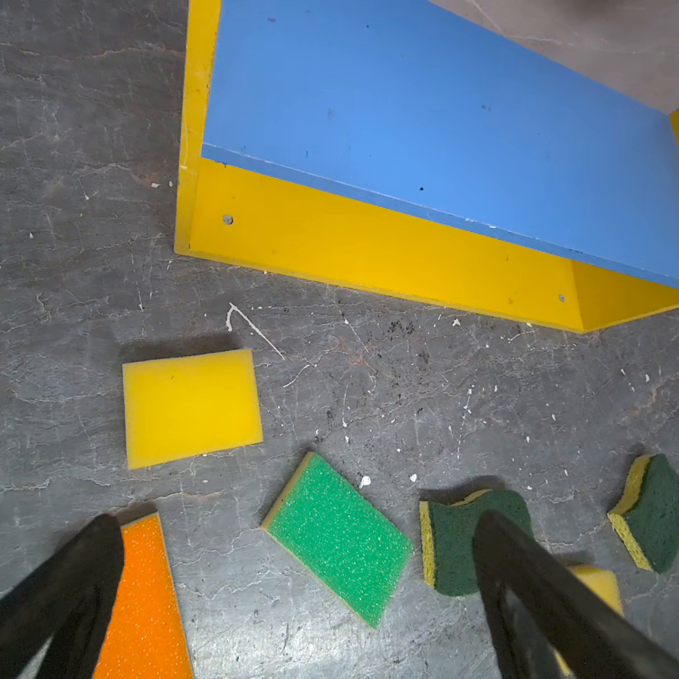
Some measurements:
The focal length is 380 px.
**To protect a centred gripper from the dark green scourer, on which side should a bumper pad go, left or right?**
Right

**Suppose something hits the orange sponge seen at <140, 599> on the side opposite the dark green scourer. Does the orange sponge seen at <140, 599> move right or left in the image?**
Right

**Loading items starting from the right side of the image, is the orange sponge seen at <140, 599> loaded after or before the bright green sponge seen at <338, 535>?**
After

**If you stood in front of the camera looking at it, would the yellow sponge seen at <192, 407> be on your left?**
No

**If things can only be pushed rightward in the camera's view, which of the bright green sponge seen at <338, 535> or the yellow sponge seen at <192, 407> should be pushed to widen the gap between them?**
The bright green sponge

